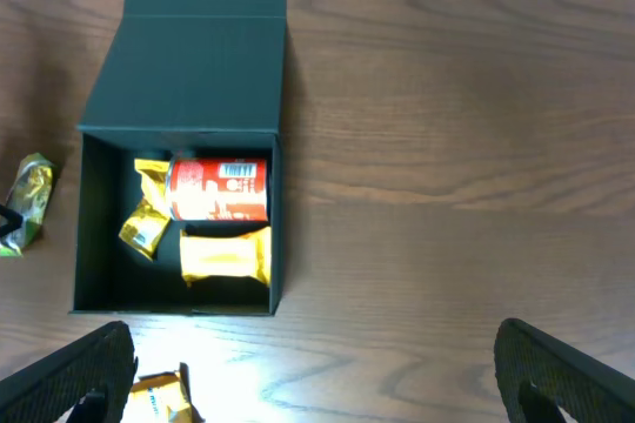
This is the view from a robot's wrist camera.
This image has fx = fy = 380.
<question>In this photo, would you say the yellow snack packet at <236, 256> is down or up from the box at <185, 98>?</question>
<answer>down</answer>
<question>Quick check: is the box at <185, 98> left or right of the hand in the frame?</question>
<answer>left</answer>
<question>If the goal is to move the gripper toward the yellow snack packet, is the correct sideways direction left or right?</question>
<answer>left</answer>
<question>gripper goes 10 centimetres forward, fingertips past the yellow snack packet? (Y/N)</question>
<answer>N</answer>
